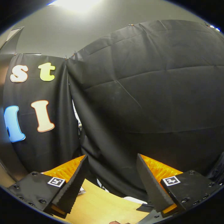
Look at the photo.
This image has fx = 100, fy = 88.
checking depth order, the point at (107, 148) or the point at (56, 49) nearer the camera? Answer in a sentence.
Answer: That would be the point at (107, 148).
ok so the point at (74, 145) and the point at (160, 118), which one is further away from the camera in this shot
Answer in a sentence.
Answer: That would be the point at (74, 145).
From the camera, how far is the point at (63, 135)? Tell me briefly.
Answer: About 81.3 cm from the camera.
Camera distance of the point at (91, 101)? Answer in a sentence.
Answer: It's about 78.1 cm away.
From this vantage point, how far off is the point at (111, 141)? Answer in a sentence.
Answer: Its depth is about 71.6 cm.
